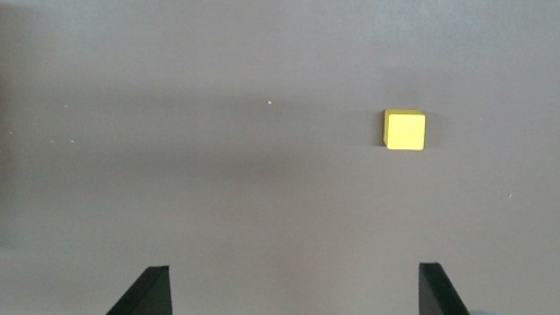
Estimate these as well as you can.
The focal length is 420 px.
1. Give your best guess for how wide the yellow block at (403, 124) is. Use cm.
5.4
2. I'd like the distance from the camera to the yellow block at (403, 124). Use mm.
575
